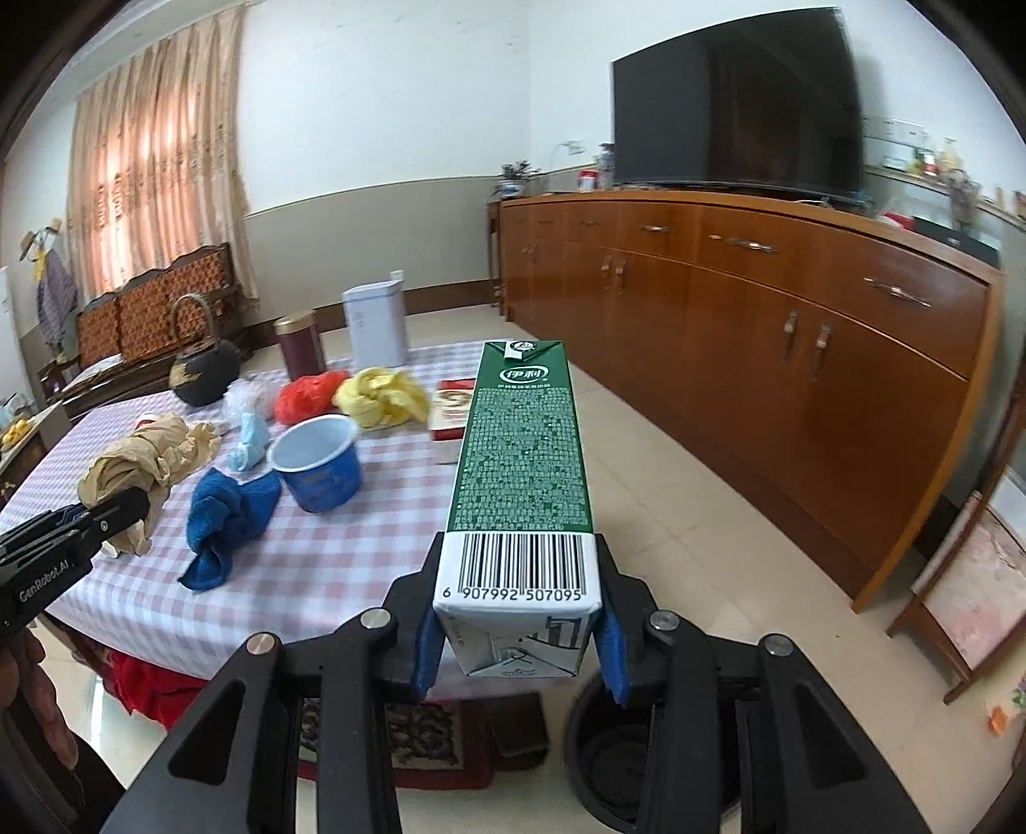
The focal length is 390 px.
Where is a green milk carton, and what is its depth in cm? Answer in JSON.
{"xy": [518, 595], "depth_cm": 8.0}
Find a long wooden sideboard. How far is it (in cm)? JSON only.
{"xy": [814, 348], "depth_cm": 63.6}
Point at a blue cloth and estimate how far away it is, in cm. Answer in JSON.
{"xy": [254, 438], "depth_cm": 35.4}
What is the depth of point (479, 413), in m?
0.130
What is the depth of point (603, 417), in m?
1.332
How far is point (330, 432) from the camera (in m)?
0.328
